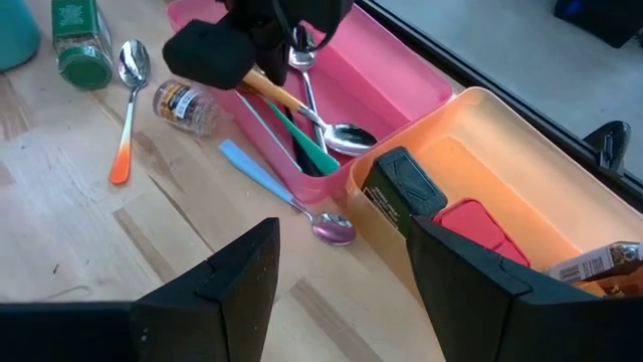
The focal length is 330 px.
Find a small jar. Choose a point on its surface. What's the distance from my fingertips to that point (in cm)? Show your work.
Where the fingertips would meet: at (351, 234), depth ≈ 10.9 cm
Small jar: at (186, 106), depth ≈ 30.5 cm
Ahead = object depth - fingertip depth = 30.5 - 10.9 = 19.6 cm
Right of the fingertips ≈ -13.6 cm
Down from the fingertips ≈ -8.7 cm
Distance = √(ahead² + right² + down²) = √(19.6² + (-13.6)² + (-8.7)²) = 25.4 cm
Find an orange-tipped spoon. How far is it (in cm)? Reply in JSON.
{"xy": [135, 66], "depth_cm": 34.8}
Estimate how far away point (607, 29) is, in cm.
204.9
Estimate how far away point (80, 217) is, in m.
0.280
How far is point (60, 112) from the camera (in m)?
0.329
